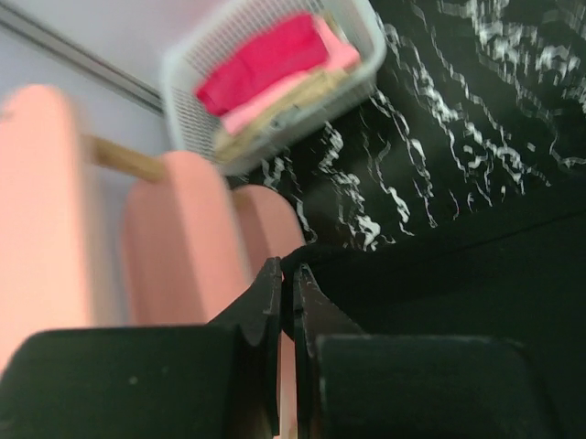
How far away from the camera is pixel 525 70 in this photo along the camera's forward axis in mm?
445

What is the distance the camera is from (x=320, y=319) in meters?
0.085

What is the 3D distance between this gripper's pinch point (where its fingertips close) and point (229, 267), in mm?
246

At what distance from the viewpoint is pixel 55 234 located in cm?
22.9

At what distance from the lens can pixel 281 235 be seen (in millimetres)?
547

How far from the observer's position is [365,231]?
510mm

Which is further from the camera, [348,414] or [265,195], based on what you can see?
[265,195]

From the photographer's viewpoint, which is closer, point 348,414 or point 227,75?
point 348,414

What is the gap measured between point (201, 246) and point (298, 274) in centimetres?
29.9

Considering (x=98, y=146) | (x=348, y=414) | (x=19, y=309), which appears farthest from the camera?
(x=98, y=146)

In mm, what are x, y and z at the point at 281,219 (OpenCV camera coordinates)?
(-20, -6, 552)

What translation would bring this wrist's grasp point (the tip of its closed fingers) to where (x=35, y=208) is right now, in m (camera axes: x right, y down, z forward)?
(-0.180, -0.030, 0.098)

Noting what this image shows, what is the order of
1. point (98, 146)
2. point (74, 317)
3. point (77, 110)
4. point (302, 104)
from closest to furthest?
point (74, 317)
point (77, 110)
point (98, 146)
point (302, 104)

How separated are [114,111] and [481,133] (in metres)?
0.560

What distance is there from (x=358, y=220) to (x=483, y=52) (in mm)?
280

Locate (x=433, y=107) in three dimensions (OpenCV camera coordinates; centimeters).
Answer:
(19.3, -16.1, 49.3)

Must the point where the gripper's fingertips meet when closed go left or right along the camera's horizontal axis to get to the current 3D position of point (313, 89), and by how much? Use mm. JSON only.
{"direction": "right", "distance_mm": 26}

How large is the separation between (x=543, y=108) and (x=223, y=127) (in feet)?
1.344

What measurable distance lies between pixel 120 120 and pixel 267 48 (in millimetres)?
271

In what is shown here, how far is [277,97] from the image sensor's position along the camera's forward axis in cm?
47.4

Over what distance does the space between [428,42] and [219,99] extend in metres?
0.329

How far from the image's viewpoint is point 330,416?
0.033m

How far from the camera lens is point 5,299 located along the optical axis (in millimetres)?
243

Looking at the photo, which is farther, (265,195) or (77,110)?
(265,195)

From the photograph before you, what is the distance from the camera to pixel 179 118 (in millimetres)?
601

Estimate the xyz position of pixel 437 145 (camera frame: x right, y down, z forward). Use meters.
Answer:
(0.193, -0.104, 0.481)

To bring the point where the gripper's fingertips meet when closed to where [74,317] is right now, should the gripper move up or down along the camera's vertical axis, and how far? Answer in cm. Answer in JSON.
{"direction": "down", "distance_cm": 3.6}
